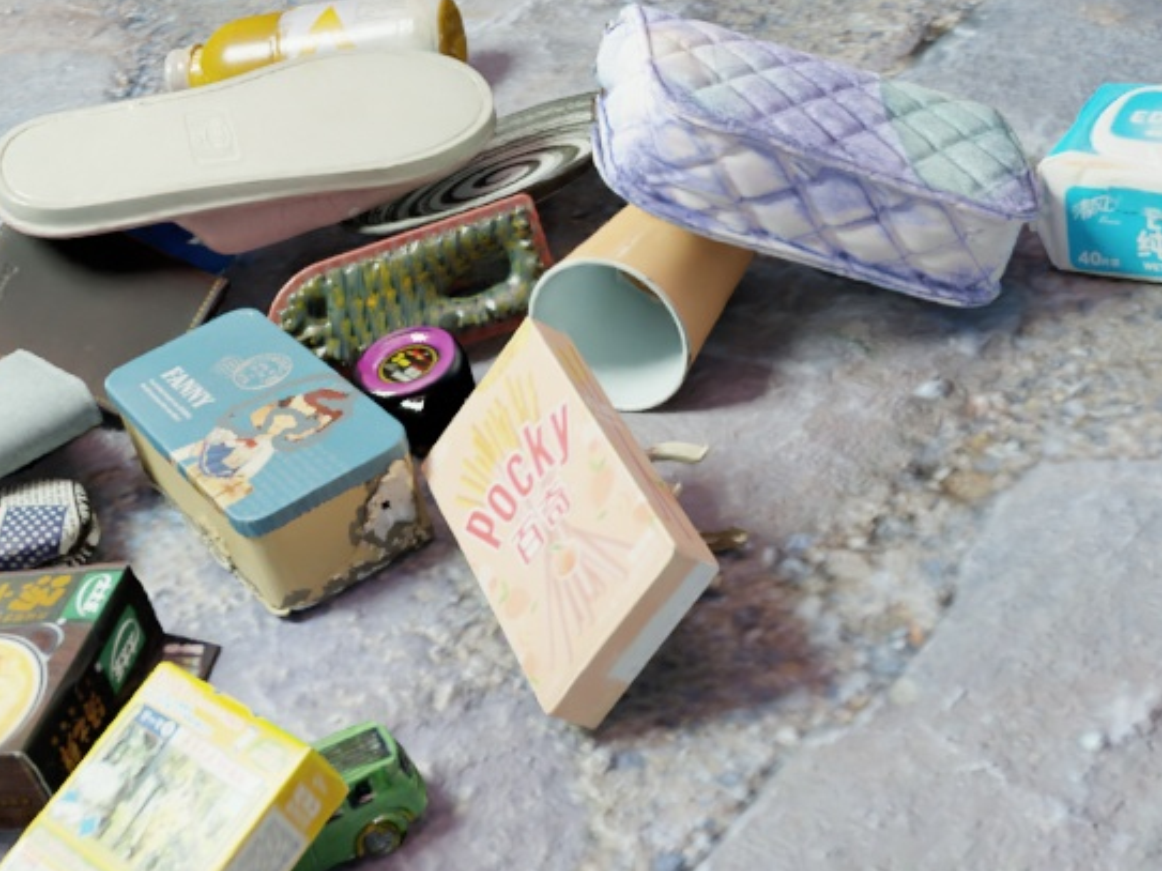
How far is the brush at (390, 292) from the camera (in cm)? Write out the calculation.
Edges: (270, 319), (542, 228)
Actual size across the view: about 14.2 cm
Size in the image = sqrt((542 - 270)^2 + (319 - 228)^2) = 287 px
Focal length: about 1960 px
Depth = focal length * actual size / size in the image = 1960 * 14.2 / 287 = 97.0 cm
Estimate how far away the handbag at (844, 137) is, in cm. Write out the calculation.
Edges: (595, 75), (1039, 208)
Actual size across the view: about 21.0 cm
Size in the image = sqrt((1039 - 595)^2 + (208 - 75)^2) = 463 px
Depth = focal length * actual size / size in the image = 1960 * 21.0 / 463 = 88.9 cm
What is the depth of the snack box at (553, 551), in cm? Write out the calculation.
Edges: (468, 398), (649, 662)
Actual size across the view: about 12.5 cm
Size in the image = sqrt((649 - 468)^2 + (662 - 398)^2) = 320 px
Depth = focal length * actual size / size in the image = 1960 * 12.5 / 320 = 76.6 cm
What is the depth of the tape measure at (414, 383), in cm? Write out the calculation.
Edges: (369, 345), (443, 432)
Actual size across the view: about 5.3 cm
Size in the image = sqrt((443 - 369)^2 + (432 - 345)^2) = 114 px
Depth = focal length * actual size / size in the image = 1960 * 5.3 / 114 = 91.1 cm
